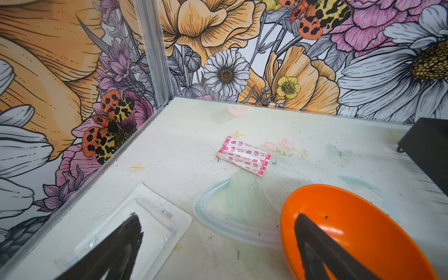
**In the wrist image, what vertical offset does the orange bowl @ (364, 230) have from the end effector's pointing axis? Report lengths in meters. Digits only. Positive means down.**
+0.07

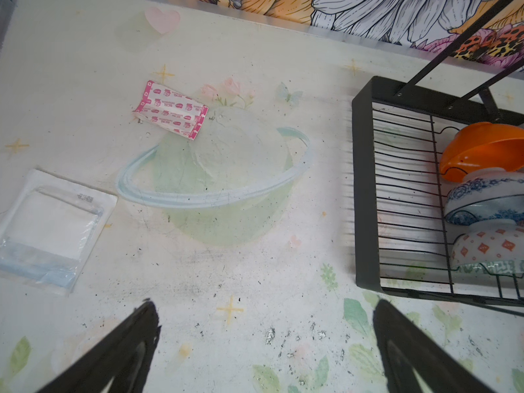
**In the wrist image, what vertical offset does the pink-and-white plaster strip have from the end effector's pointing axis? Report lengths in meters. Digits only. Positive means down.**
-0.04

